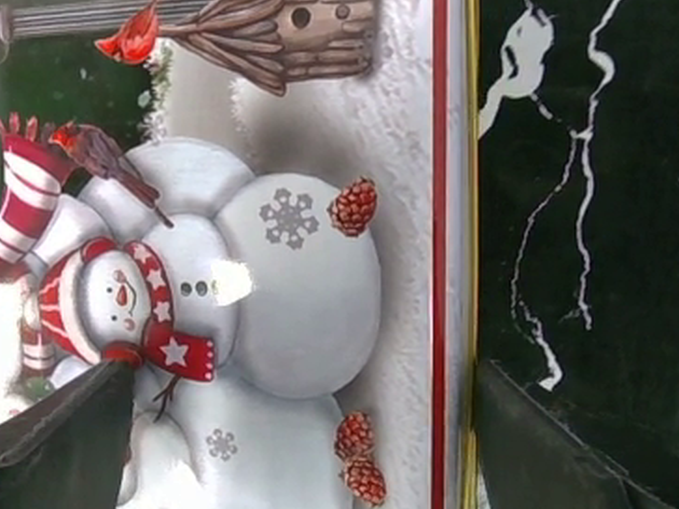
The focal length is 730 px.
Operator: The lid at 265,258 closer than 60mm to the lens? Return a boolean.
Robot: false
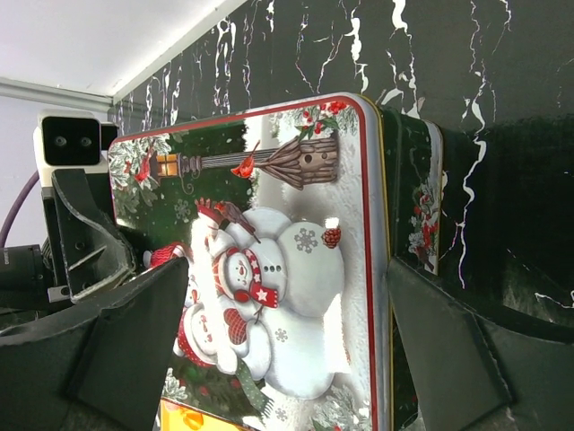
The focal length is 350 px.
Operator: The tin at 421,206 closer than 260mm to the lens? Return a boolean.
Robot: true
